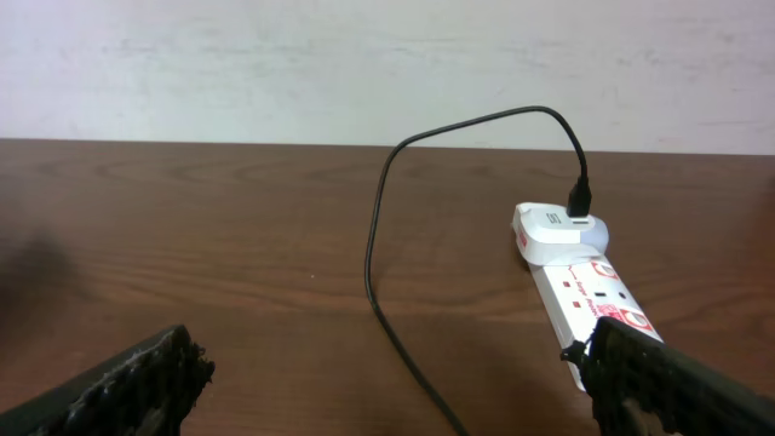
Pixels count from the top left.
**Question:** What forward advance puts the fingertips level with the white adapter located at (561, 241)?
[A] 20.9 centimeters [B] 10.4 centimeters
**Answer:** A

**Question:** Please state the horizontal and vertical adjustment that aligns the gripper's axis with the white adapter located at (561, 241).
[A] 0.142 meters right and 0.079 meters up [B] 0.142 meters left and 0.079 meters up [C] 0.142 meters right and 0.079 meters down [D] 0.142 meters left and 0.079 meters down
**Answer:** C

